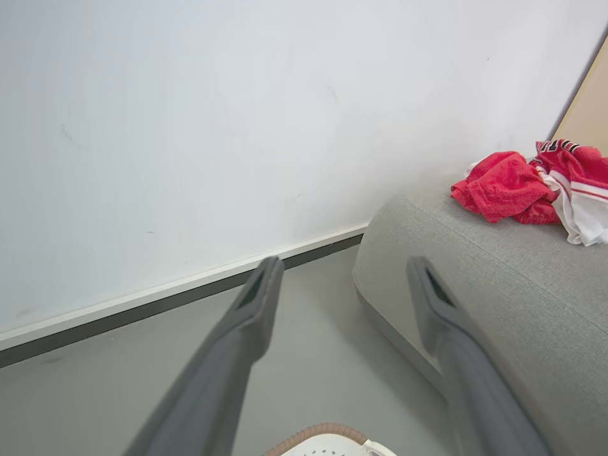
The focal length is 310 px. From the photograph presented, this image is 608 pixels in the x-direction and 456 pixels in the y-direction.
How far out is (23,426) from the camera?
1.471 feet

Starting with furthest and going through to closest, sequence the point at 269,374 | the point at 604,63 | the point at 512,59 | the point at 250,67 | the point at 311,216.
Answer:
the point at 604,63 > the point at 512,59 > the point at 311,216 > the point at 269,374 > the point at 250,67

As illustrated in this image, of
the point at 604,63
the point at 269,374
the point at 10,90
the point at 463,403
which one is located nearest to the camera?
the point at 463,403

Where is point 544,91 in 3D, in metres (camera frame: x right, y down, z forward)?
(0.928, -0.532, 1.091)

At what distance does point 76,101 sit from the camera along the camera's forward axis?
40.5cm

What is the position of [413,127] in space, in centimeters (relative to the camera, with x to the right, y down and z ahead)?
(29.0, -26.4, 79.3)

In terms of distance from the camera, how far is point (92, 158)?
1.464 feet

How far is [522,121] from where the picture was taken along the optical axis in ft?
3.69

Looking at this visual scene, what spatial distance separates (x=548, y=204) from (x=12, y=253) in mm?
767

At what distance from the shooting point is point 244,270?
70.4 centimetres

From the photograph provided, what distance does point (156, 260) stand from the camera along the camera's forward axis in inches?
23.08

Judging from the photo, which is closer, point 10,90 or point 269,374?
point 10,90

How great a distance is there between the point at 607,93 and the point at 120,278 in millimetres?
1762

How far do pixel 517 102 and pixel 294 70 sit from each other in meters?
0.92

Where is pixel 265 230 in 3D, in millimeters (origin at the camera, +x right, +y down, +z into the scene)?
(-84, 6, 696)

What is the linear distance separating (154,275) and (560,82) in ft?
5.14

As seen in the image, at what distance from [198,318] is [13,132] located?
41.5 cm

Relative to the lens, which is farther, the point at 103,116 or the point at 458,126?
the point at 458,126

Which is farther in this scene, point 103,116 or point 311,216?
point 311,216

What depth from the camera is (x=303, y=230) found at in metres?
0.77

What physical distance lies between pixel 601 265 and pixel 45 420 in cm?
83.1

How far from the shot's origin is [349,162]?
73.0cm

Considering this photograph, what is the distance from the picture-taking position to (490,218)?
1.420ft
